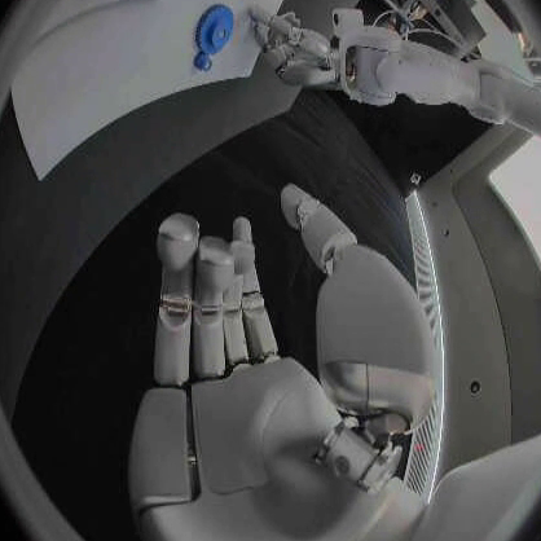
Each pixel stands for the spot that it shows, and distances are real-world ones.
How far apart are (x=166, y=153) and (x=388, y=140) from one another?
10.952 feet

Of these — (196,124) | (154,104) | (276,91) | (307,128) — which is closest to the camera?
(154,104)

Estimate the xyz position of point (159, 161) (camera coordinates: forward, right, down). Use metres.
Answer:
(0.252, -0.201, -0.154)

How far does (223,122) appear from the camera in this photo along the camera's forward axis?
34.8cm

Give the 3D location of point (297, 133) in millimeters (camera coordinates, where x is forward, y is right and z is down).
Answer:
(1256, 213, -907)

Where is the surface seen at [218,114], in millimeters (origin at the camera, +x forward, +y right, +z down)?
(307, -117, -268)

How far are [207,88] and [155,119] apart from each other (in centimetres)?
10.5

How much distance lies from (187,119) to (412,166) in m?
3.624

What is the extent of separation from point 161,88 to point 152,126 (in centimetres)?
4.9

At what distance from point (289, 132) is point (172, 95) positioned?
1261 millimetres

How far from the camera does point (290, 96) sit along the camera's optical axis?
0.560 metres

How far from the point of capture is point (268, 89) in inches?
15.67

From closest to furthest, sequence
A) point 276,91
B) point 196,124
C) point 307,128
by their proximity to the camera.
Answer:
point 196,124 < point 276,91 < point 307,128

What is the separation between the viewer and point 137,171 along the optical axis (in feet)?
0.711

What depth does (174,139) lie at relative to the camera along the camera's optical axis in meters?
0.248

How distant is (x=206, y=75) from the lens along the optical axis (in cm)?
19.6

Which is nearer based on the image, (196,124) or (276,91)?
(196,124)

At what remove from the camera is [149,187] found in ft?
0.884

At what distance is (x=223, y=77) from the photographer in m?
0.227

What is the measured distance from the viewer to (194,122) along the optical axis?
26.5cm

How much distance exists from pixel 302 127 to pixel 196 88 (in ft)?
4.725

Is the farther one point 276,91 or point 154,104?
point 276,91

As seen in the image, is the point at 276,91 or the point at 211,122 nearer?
the point at 211,122
